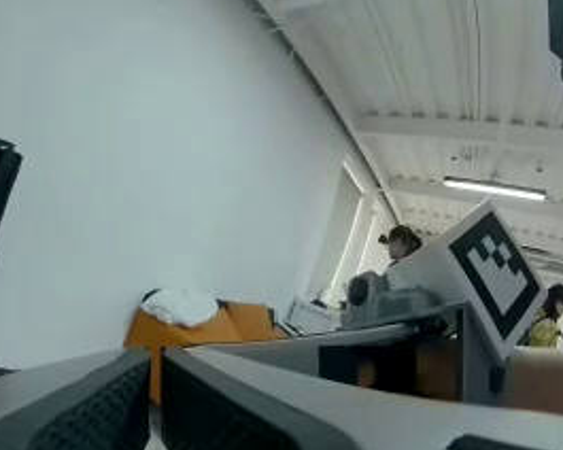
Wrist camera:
Q: Is the spot at pixel [134, 245] more distant from the camera than 0.8 m? Yes or no?
A: yes
Q: What distance is the spot at pixel [20, 347] from the camera at? [metres]
A: 1.10 m
Q: Out of the spot at pixel [117, 41] and the spot at pixel [302, 54], which one is the farther away?
A: the spot at pixel [302, 54]
Q: What's the distance from my viewpoint to the spot at pixel [7, 3]? [metres]
A: 0.75 m
Q: Quick one: the spot at pixel [411, 198] or the spot at pixel [100, 444], which is farther out from the camera?
A: the spot at pixel [411, 198]
Q: In the actual world, the spot at pixel [134, 245] is how far from the spot at pixel [117, 41]? [metres]
A: 1.06 m
Q: The spot at pixel [20, 347] and the spot at pixel [100, 444]: distance? [metres]
A: 1.59 m
